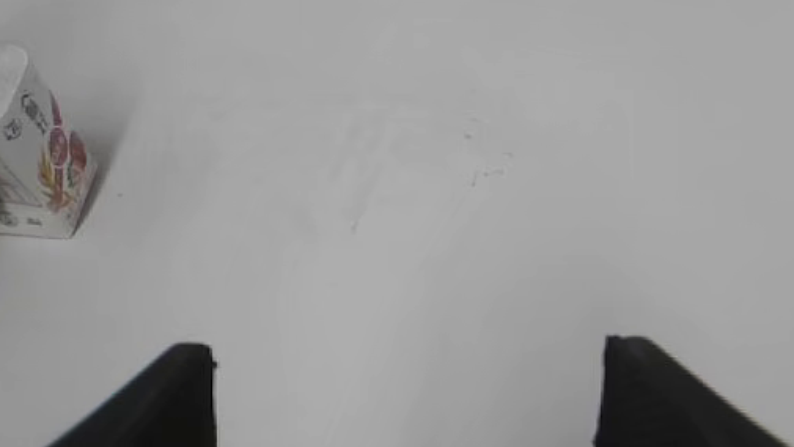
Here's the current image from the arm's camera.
need to line the fingers up with the bottle, which way, left or right?
Left.
How far past the fingertips, in the pointing direction, is the bottle?
0.274 metres.
